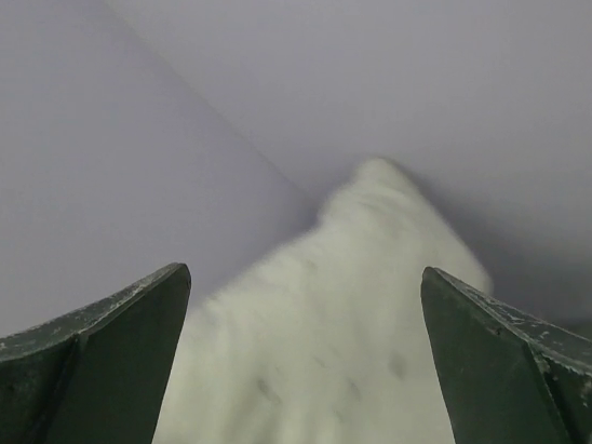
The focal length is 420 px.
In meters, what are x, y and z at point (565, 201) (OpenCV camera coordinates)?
(0.280, -0.021, 0.428)

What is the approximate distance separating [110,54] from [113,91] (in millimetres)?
36

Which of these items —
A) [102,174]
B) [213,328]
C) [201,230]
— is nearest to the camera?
[213,328]

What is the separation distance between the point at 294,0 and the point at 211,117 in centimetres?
14.9

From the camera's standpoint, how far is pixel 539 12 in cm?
30.9

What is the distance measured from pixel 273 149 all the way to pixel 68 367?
0.402 m

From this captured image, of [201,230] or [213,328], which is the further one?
[201,230]

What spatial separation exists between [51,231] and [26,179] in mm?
41

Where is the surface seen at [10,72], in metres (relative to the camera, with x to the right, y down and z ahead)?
(-0.212, -0.111, 0.317)

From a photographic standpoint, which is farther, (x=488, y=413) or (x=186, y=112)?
(x=186, y=112)

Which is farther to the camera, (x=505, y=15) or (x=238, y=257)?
(x=238, y=257)

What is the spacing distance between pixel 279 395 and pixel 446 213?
0.292 metres

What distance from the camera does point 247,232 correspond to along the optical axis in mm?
431

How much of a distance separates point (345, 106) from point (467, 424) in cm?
33.9

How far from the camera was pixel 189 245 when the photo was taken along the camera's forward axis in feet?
1.234

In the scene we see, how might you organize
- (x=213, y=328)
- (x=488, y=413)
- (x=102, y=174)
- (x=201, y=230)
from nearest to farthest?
(x=488, y=413)
(x=213, y=328)
(x=102, y=174)
(x=201, y=230)

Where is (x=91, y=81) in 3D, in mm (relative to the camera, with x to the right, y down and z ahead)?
(-173, -119, 361)

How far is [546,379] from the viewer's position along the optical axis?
72 millimetres

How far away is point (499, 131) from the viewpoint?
0.387m

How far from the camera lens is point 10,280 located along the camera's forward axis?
27.6cm

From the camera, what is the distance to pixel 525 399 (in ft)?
0.258

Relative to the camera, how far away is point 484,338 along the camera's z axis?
97mm

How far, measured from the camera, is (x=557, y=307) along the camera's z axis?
0.554 metres
